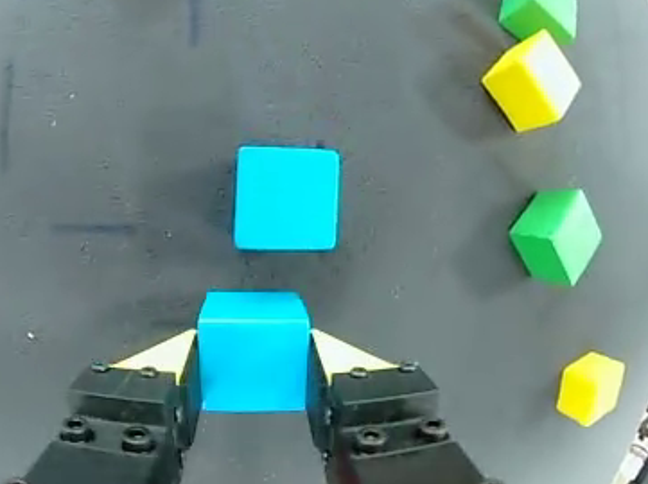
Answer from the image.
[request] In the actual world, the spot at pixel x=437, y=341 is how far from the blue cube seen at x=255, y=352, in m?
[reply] 0.092 meters
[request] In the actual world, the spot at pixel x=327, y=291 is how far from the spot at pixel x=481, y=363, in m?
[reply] 0.090 meters
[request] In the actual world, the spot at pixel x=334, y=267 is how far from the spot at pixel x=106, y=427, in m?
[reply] 0.101 meters
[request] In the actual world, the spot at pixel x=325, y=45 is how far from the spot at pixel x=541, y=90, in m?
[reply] 0.092 meters
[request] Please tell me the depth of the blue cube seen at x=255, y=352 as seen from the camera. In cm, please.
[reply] 10.0 centimeters
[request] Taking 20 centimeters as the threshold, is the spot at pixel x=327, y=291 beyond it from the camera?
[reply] no
